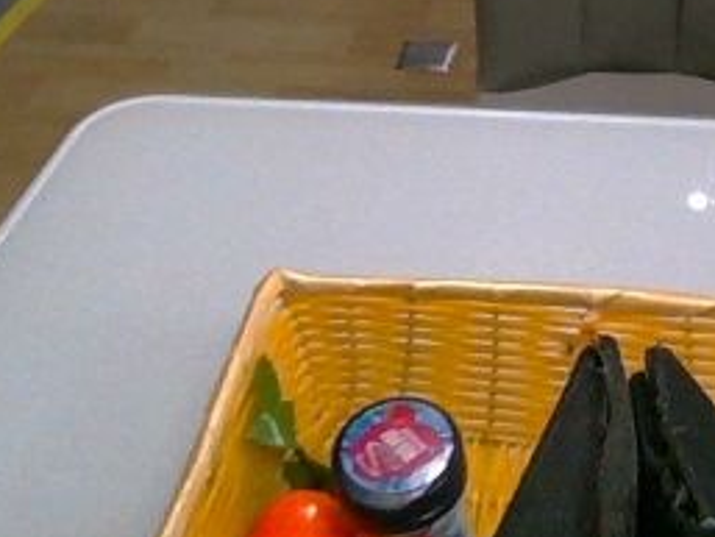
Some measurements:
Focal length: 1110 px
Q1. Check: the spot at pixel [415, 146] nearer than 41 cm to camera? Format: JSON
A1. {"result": false}

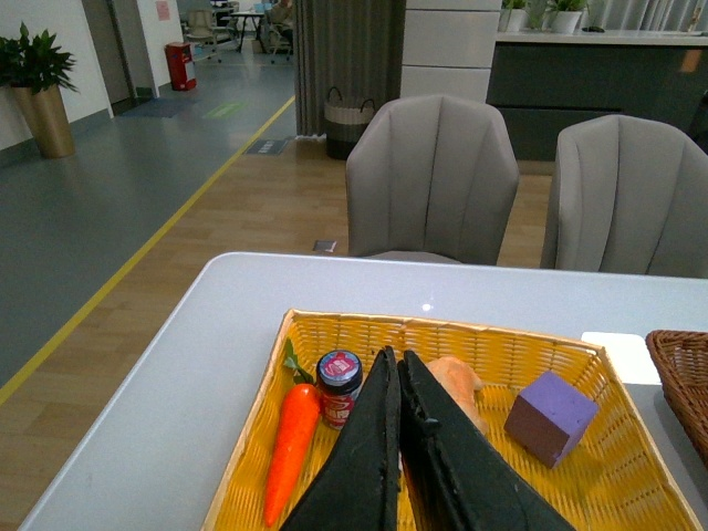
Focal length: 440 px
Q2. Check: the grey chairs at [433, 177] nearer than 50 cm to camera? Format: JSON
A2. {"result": false}

